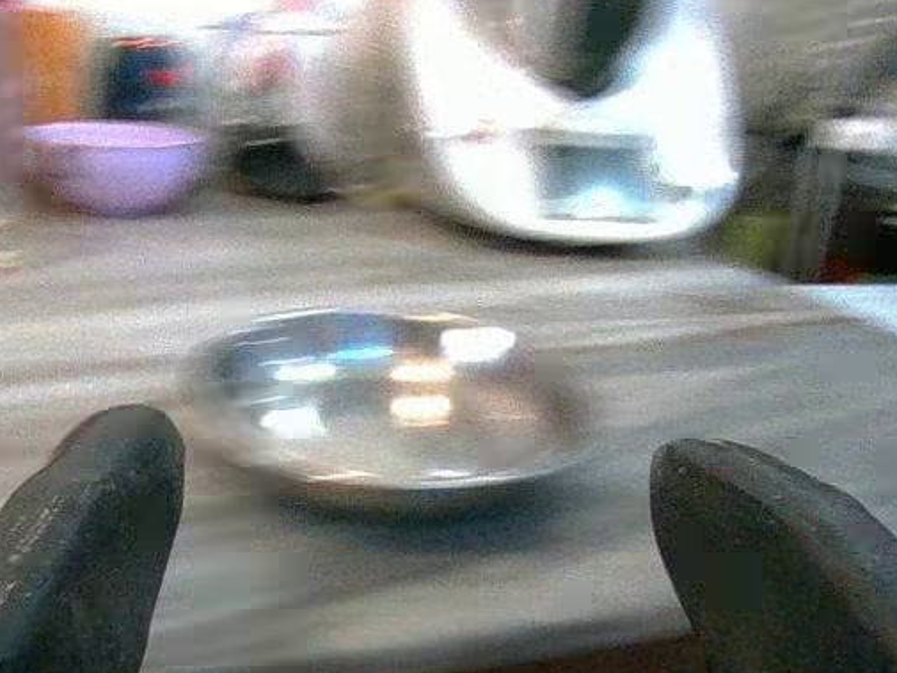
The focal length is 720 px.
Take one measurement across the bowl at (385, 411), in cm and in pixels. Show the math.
Physical size ~ 14.4 cm
Opposite edges: (188, 404), (587, 419)
Apparent size = sqrt((587 - 188)**2 + (419 - 404)**2) = 399 px
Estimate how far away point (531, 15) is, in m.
0.603
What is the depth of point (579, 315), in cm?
46.9
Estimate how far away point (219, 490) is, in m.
0.254
